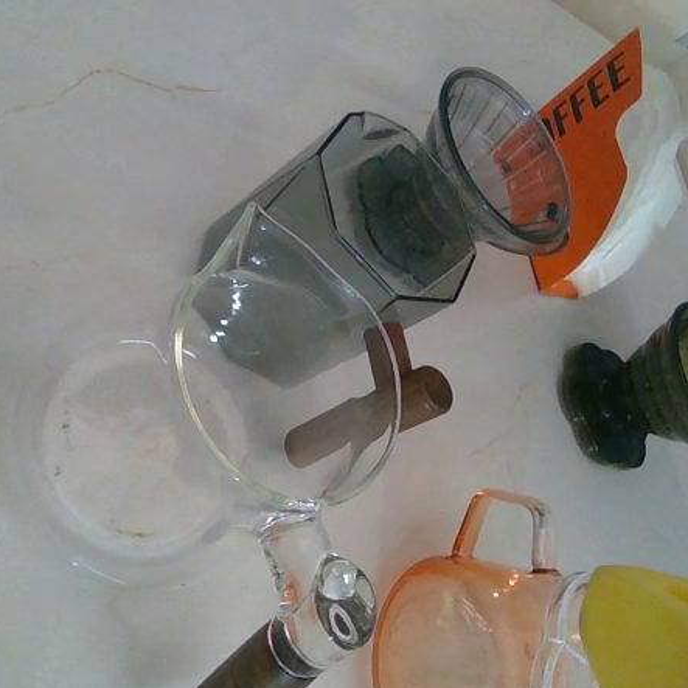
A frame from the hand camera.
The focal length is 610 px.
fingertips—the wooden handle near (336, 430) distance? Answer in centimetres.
15.4 cm
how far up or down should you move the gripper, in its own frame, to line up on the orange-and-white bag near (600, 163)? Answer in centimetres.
2.2 cm up
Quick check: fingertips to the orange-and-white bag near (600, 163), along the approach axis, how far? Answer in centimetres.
35.9 cm
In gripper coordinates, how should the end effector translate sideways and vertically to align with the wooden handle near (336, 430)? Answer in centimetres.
2.5 cm right / 5.5 cm down
